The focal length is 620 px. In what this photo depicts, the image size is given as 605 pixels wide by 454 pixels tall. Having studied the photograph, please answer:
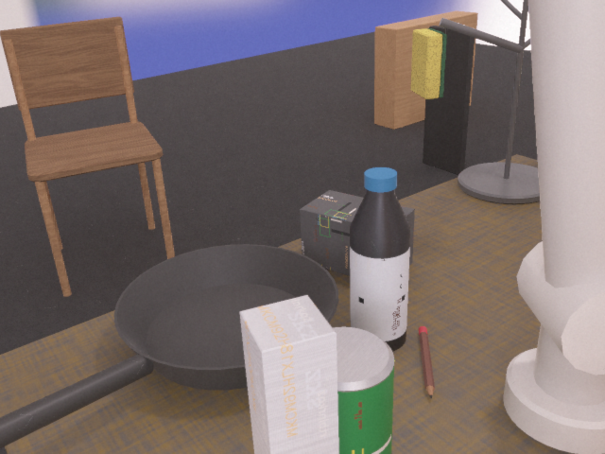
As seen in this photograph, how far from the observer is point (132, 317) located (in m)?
0.665

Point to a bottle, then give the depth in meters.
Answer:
(380,260), 0.588 meters

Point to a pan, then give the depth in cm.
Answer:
[180,329], 67.8 cm

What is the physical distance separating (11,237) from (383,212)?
7.711 ft

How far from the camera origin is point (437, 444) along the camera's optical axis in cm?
52.7

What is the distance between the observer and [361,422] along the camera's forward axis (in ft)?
1.471

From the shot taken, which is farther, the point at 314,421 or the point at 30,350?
the point at 30,350

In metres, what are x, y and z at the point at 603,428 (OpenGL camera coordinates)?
(0.235, -0.158, -0.496)

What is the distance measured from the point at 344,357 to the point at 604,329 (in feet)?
0.624

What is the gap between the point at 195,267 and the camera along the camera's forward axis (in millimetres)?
751

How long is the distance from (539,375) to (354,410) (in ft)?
0.611

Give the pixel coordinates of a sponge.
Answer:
(428, 62)

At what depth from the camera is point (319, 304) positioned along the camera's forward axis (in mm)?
689

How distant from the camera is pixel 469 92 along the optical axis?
2754 millimetres

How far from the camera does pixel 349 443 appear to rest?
0.456 metres

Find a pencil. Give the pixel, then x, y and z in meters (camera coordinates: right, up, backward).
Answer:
(426, 360), at (0.121, -0.131, -0.611)

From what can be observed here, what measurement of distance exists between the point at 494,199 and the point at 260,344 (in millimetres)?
693

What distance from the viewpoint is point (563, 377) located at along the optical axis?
0.509m

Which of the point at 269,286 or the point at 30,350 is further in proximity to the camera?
the point at 269,286

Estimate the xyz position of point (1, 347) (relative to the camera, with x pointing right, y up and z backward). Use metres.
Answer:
(-0.931, -0.373, -1.852)
